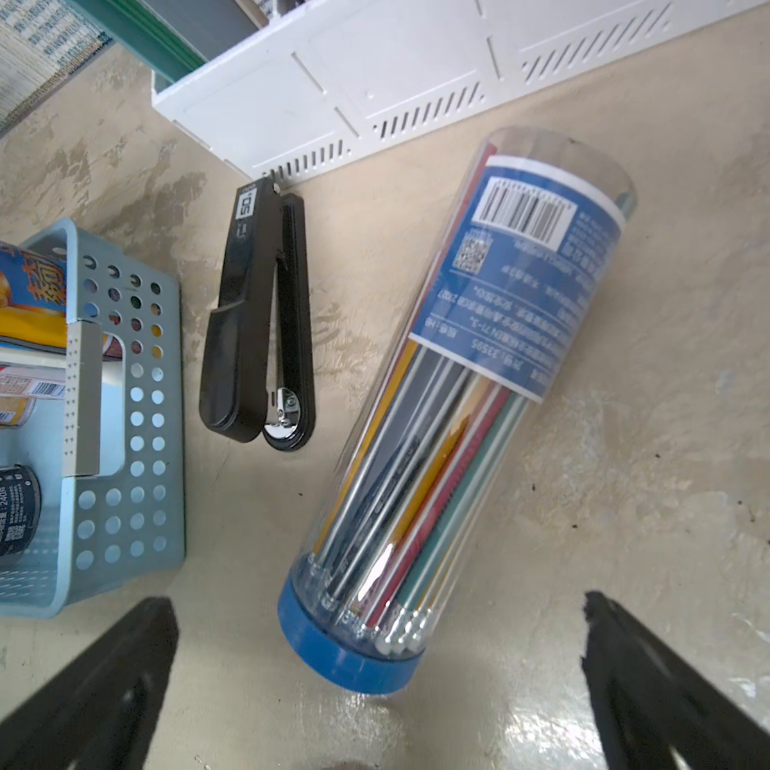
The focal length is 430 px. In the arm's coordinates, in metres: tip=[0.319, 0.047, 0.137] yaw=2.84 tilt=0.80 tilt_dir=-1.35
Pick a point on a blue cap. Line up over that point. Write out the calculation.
Blue cap: pixel (368, 675)
Going straight down, the gripper lands at: (498, 549)
Offset right in the picture ≈ -0.039 m
Offset up in the picture ≈ -0.038 m
Picture right, in the arm's axes = (cos(yaw), sin(yaw)) = (cos(2.84), sin(2.84)) = (-0.955, 0.297)
Picture up, in the arm's axes = (-sin(yaw), cos(yaw)) = (-0.297, -0.955)
Move = offset right × picture right + offset up × picture up = -0.039 × (-0.955, 0.297) + (-0.038) × (-0.297, -0.955) = (0.049, 0.025) m
New position = tip + move = (0.319, 0.047) + (0.049, 0.025) = (0.368, 0.072) m
Length of the move = √(0.049² + 0.025²) = 0.055 m
Lined up already (within 0.02 m)? 0.055 ≥ 0.02, so no
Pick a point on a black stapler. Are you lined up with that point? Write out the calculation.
Black stapler: pixel (244, 407)
Going straight down, the gripper lands at: (498, 549)
Offset right in the picture ≈ -0.109 m
Offset up in the picture ≈ 0.062 m
Picture right, in the arm's axes = (cos(yaw), sin(yaw)) = (cos(2.84), sin(2.84)) = (-0.955, 0.297)
Picture up, in the arm's axes = (-sin(yaw), cos(yaw)) = (-0.297, -0.955)
Move = offset right × picture right + offset up × picture up = -0.109 × (-0.955, 0.297) + 0.062 × (-0.297, -0.955) = (0.086, -0.092) m
New position = tip + move = (0.319, 0.047) + (0.086, -0.092) = (0.405, -0.045) m
Length of the move = √(0.086² + (-0.092)²) = 0.126 m
Lined up (within 0.02 m)? 0.126 ≥ 0.02, so no
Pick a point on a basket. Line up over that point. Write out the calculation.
Basket: pixel (103, 461)
Going straight down, the gripper lands at: (498, 549)
Offset right in the picture ≈ -0.212 m
Offset up in the picture ≈ 0.038 m
Picture right, in the arm's axes = (cos(yaw), sin(yaw)) = (cos(2.84), sin(2.84)) = (-0.955, 0.297)
Picture up, in the arm's axes = (-sin(yaw), cos(yaw)) = (-0.297, -0.955)
Move = offset right × picture right + offset up × picture up = -0.212 × (-0.955, 0.297) + 0.038 × (-0.297, -0.955) = (0.191, -0.099) m
New position = tip + move = (0.319, 0.047) + (0.191, -0.099) = (0.510, -0.052) m
Length of the move = √(0.191² + (-0.099)²) = 0.215 m
Lined up already (within 0.02 m)? 0.215 ≥ 0.02, so no
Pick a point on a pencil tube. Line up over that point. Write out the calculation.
Pencil tube: pixel (544, 206)
Going straight down, the gripper lands at: (498, 549)
Offset right in the picture ≈ 0.036 m
Offset up in the picture ≈ 0.117 m
Picture right, in the arm's axes = (cos(yaw), sin(yaw)) = (cos(2.84), sin(2.84)) = (-0.955, 0.297)
Picture up, in the arm's axes = (-sin(yaw), cos(yaw)) = (-0.297, -0.955)
Move = offset right × picture right + offset up × picture up = 0.036 × (-0.955, 0.297) + 0.117 × (-0.297, -0.955) = (-0.069, -0.101) m
New position = tip + move = (0.319, 0.047) + (-0.069, -0.101) = (0.250, -0.054) m
Length of the move = √((-0.069)² + (-0.101)²) = 0.122 m
Lined up already (within 0.02 m)? 0.122 ≥ 0.02, so no
